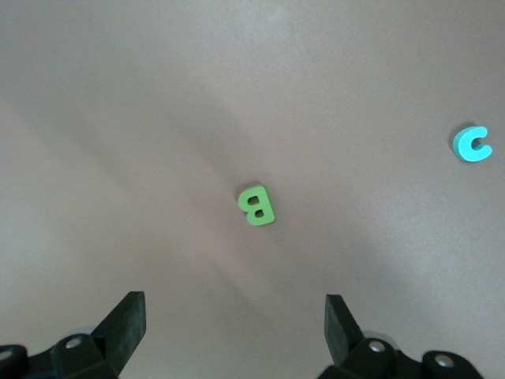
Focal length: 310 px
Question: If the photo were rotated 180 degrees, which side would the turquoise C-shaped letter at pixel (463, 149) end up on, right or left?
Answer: left

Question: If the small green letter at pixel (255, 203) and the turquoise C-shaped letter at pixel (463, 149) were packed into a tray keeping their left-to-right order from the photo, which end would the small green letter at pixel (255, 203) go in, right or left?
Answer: left

